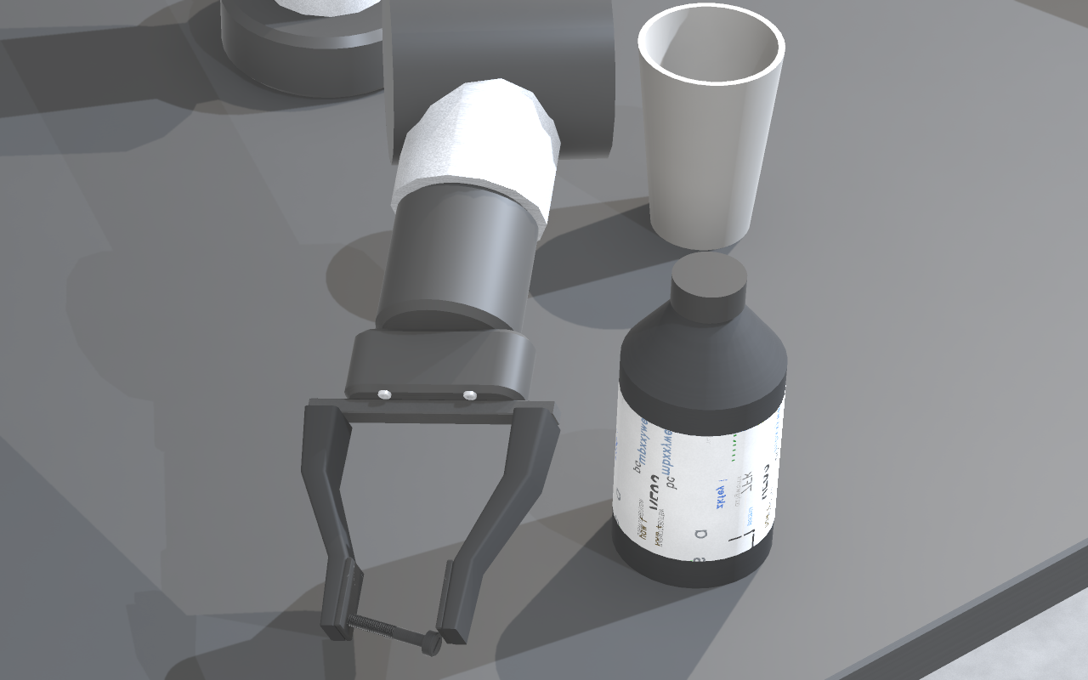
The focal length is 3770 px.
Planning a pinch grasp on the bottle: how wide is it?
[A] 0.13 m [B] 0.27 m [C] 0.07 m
[C]

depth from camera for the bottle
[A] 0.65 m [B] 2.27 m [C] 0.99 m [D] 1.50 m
[D]

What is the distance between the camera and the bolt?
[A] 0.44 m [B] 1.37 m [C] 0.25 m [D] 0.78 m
[B]

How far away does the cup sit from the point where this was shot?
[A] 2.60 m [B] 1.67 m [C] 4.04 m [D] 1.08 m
[B]

